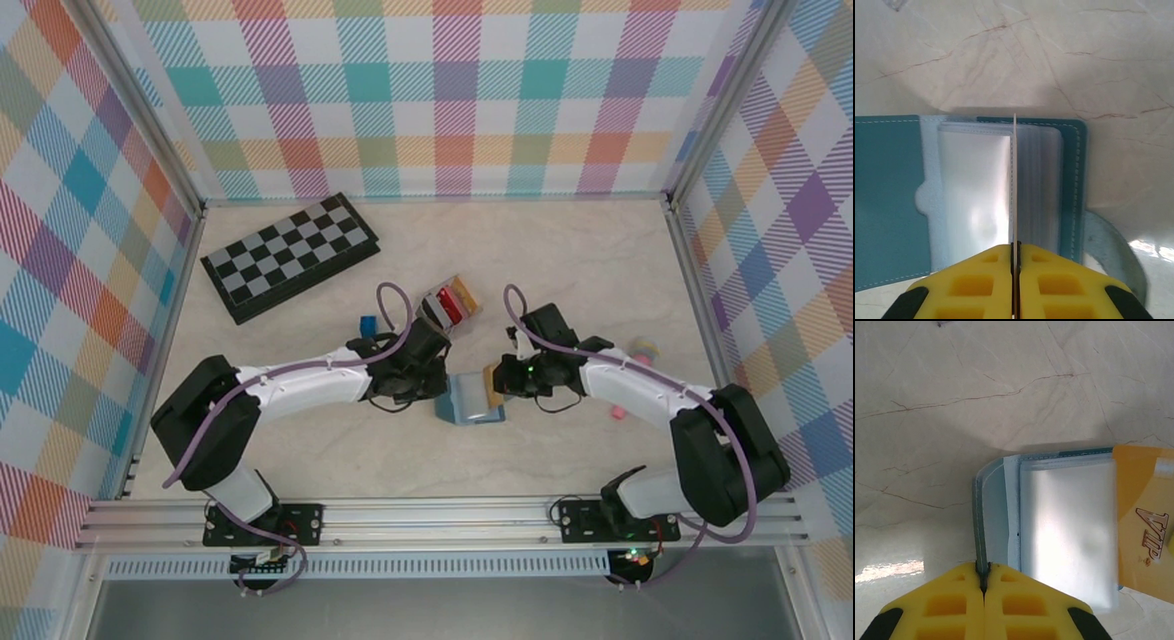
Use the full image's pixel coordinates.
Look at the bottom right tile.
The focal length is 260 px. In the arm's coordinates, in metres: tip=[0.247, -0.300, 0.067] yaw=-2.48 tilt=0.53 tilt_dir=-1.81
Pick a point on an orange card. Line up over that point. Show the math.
Orange card: pixel (1147, 520)
Going straight down, the gripper lands at: (945, 537)
Error right in the picture: about 0.103 m
Error up in the picture: about 0.006 m
Picture right, in the arm's axes = (cos(yaw), sin(yaw)) = (cos(-2.48), sin(-2.48)) = (-0.789, -0.614)
Picture up, in the arm's axes = (-sin(yaw), cos(yaw)) = (0.614, -0.789)
Move = error right * picture right + error up * picture up = 0.103 * (-0.789, -0.614) + 0.006 * (0.614, -0.789) = (-0.078, -0.068) m
Goal = tip + move = (0.247, -0.300) + (-0.078, -0.068) = (0.169, -0.368) m
Length of the move = sqrt((-0.078)^2 + (-0.068)^2) = 0.103 m
Lined up before the move (within 0.02 m)? 0.103 >= 0.02, so no
